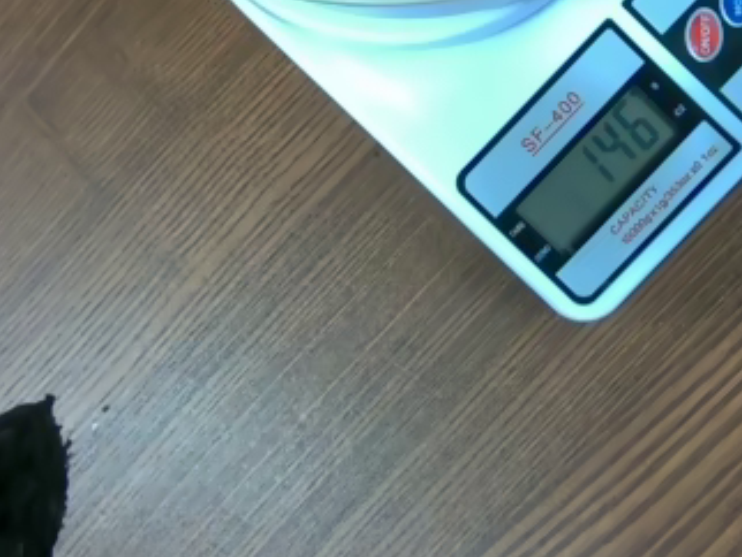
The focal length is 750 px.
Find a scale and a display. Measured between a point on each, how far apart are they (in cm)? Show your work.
Scale: pixel (579, 123), depth ~ 22.2 cm
Display: pixel (616, 153), depth ~ 22.3 cm
Offset in the image plane ~ 1.4 cm
Depth offset = 22.3 - 22.2 = 0.1 cm
Total distance = sqrt(offset in the image plane**2 + depth offset**2) = sqrt(1.4**2 + 0.1**2) = 1.4 cm
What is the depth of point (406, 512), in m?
0.24
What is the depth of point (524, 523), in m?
0.24
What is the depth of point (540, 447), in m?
0.24
